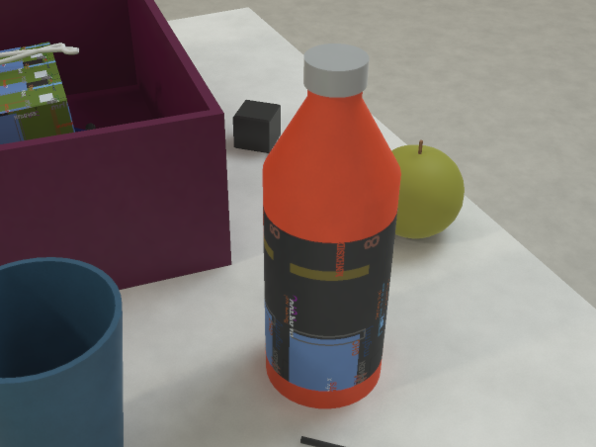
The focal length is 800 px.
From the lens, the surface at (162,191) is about 0.509 m away.
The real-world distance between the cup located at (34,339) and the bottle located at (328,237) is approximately 0.159 m.
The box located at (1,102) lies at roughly 0.547 m from the camera.
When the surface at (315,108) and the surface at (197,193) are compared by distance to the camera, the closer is the surface at (315,108).
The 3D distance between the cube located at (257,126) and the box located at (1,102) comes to 0.209 m.
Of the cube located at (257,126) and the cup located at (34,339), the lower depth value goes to the cup.
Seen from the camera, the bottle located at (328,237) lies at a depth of 0.387 m.
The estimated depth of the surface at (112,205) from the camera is 0.501 m.
